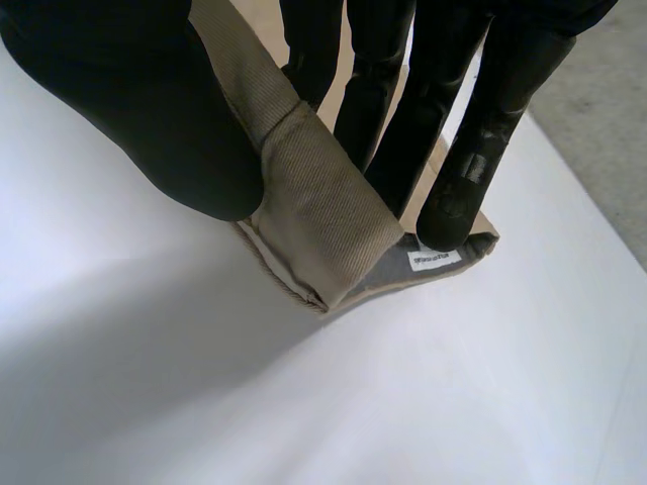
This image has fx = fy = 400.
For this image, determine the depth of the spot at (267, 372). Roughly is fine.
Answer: 23 centimetres
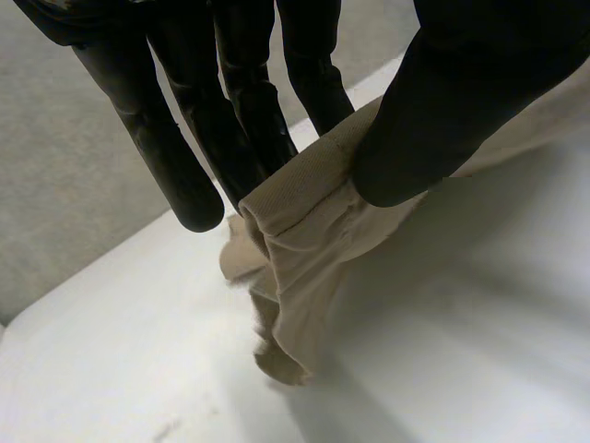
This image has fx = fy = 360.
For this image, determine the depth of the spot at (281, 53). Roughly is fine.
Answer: 88 centimetres
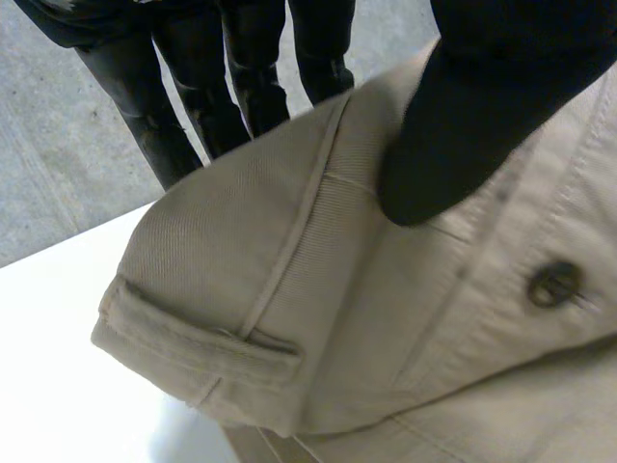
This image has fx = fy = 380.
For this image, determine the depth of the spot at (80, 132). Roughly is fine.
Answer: 54 centimetres
